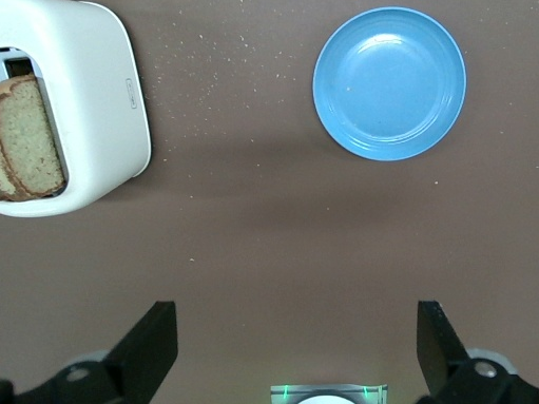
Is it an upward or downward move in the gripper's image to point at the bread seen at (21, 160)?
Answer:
up
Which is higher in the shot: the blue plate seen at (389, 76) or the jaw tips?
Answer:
the blue plate seen at (389, 76)
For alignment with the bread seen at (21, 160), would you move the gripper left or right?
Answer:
left
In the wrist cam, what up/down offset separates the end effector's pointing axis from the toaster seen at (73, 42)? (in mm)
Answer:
up 153 mm
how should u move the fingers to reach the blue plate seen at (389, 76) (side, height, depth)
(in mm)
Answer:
right 96 mm, then up 133 mm, then forward 390 mm
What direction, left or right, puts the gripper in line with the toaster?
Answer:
left
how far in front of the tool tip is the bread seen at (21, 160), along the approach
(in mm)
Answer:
roughly 194 mm
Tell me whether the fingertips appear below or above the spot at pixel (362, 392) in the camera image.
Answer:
above
